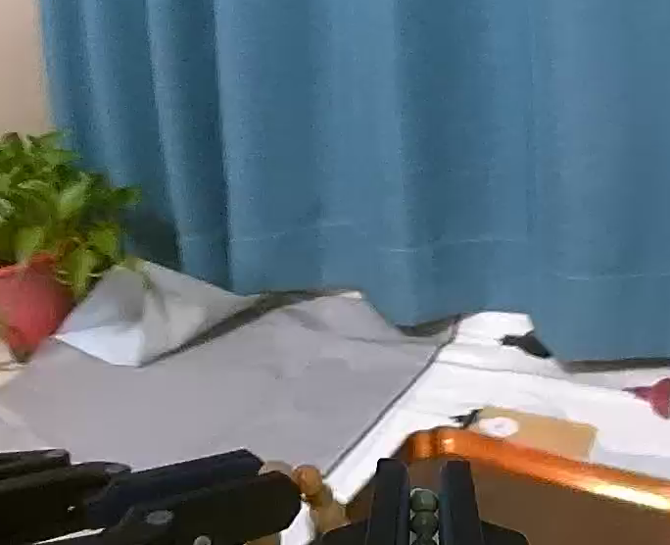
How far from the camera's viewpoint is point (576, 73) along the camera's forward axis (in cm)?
47.4

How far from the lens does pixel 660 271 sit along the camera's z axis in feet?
1.644

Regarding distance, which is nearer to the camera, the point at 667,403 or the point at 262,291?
the point at 667,403

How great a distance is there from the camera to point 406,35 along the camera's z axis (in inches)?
22.92

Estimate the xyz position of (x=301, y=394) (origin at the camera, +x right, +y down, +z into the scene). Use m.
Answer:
(-0.036, 0.126, 0.618)

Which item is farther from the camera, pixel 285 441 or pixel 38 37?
pixel 38 37

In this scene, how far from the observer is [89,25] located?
0.794 metres

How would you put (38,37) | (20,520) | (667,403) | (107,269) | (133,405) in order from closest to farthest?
(20,520), (667,403), (133,405), (107,269), (38,37)

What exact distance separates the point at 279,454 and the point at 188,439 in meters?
0.102

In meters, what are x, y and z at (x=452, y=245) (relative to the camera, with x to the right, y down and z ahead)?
(0.130, -0.031, 0.664)

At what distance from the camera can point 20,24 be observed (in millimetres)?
855

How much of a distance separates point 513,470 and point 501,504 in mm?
42

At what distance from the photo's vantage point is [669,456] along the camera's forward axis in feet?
1.422

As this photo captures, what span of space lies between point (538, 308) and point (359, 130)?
0.282 metres

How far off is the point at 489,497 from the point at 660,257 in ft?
0.889

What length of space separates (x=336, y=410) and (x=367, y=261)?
0.212m

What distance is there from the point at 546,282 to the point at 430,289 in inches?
5.59

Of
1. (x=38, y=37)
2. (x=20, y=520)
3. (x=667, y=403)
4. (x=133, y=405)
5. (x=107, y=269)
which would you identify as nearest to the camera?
(x=20, y=520)

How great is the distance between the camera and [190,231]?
2.676 ft

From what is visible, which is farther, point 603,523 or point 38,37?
point 38,37

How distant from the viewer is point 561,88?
1.599 feet

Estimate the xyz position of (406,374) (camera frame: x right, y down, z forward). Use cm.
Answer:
(7.6, 10.8, 63.0)

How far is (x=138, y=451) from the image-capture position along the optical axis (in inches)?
21.56
